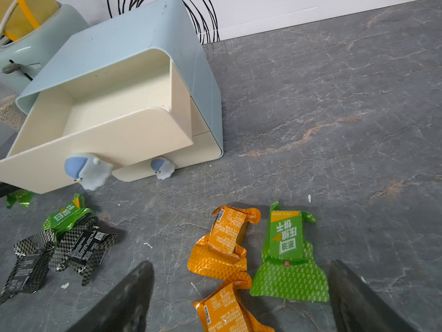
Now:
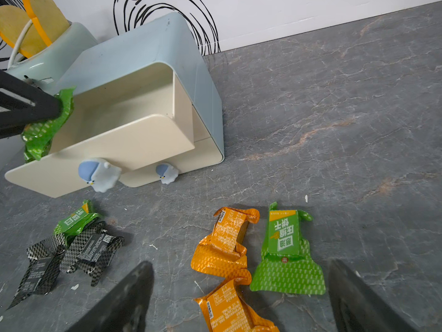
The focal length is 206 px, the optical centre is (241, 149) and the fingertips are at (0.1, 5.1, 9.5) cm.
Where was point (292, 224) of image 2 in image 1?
[295, 226]
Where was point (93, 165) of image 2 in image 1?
[81, 161]
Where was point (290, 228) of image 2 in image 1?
[293, 230]
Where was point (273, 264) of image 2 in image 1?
[274, 267]
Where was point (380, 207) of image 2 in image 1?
[386, 210]
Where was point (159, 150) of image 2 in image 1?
[153, 146]
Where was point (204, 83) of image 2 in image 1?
[203, 73]
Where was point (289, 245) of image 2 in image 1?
[291, 248]
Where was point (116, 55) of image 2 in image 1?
[108, 40]
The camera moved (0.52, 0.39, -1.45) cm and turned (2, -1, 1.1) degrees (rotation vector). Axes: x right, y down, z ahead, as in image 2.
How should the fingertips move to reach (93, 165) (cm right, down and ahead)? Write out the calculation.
Same point in image 1: (81, 161)
Lens distortion: small
Without the rotation = (81, 161) rotated by (-2, 1, -1.1) degrees = (87, 171)
Parallax in x = 87 − 93 = -6 px, too small to triangulate
Depth by eye ≈ 17.6 cm
Right of the camera = (x − centre x) × depth / focal length = (93 − 241) × 17.6 / 206 = -12.6 cm
Down from the camera = (y − centre y) × depth / focal length = (165 − 149) × 17.6 / 206 = 1.4 cm
From the fingertips = (right, down, depth) − fingertips = (-12.6, 1.4, 17.6) − (0.1, 5.1, 9.5) = (-12.7, -3.7, 8.1) cm
Is that point where the fingertips would close? no
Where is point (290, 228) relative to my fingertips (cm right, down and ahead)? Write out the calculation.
Same point in image 1: (293, 230)
Lens distortion: small
Without the rotation = (293, 230) rotated by (-2, 1, -1.1) degrees = (299, 238)
Parallax in y = 238 − 228 = 10 px
Pixels from centre = 238 − 149 = 89 px
Depth = (focal length × move down − pixels from centre × move ahead) / parallax = (206 × 0.39 − 89 × (-1.45)) / 10 = (80.34 − (-129.05)) / 10 = 209.39 / 10 = 20.9 cm
Right of the camera ≈ 5.0 cm
Down from the camera ≈ 7.5 cm
From the fingertips = (right, down, depth) − fingertips = (5.0, 7.5, 20.9) − (0.1, 5.1, 9.5) = (4.9, 2.4, 11.4) cm
Is that point where the fingertips would close? no
